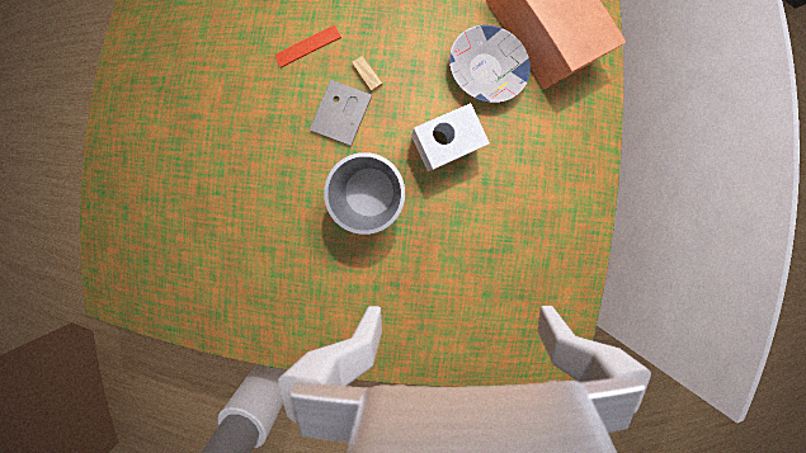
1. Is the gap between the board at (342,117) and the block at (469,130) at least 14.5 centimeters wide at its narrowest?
no
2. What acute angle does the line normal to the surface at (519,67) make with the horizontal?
approx. 46 deg
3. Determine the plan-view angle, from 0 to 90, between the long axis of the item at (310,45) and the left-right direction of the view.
approx. 26 deg
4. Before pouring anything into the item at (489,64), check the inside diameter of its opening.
approx. 11.0 centimeters
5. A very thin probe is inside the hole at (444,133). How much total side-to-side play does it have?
approx. 2.7 centimeters
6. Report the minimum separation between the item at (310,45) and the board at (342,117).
approx. 5.5 centimeters
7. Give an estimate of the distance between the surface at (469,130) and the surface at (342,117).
approx. 17.6 centimeters
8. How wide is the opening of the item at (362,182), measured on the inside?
approx. 8.4 centimeters
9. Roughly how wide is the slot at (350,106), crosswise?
approx. 1.4 centimeters
